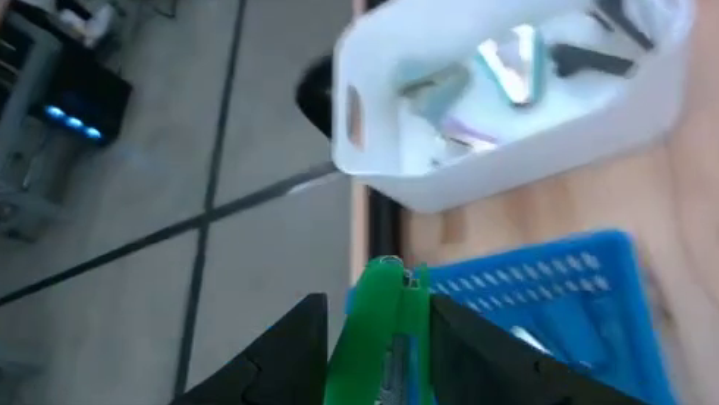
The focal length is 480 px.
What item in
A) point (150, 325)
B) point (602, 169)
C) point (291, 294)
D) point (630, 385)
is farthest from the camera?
point (150, 325)

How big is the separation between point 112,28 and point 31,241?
71.80 inches

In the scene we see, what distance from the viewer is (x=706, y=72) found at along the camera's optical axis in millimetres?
283

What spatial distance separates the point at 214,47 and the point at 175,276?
4.702 ft

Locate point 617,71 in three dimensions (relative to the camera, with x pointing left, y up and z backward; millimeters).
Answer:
(-157, 80, -302)

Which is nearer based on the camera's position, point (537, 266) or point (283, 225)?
point (537, 266)

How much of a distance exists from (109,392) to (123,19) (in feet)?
10.65

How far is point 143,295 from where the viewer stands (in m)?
2.09

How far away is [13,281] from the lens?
306.8 cm

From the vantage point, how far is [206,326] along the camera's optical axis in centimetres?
174.6

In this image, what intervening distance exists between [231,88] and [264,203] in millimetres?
863

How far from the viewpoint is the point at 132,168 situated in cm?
272.4

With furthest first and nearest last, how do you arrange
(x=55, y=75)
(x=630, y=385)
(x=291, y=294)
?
(x=55, y=75) → (x=291, y=294) → (x=630, y=385)

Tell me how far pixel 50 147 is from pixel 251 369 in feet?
12.42

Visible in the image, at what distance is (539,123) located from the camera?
1.063 ft

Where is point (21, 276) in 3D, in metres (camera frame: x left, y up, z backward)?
(2.271, -0.495, -3.027)

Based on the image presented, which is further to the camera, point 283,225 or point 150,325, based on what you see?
point 150,325

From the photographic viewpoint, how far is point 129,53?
359.8 cm

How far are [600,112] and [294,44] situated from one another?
2.17m

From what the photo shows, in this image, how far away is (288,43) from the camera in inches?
90.76

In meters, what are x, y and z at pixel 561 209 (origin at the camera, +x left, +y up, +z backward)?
(-0.123, -0.004, -0.296)

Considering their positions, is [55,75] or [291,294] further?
[55,75]

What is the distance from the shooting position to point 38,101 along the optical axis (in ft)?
8.98
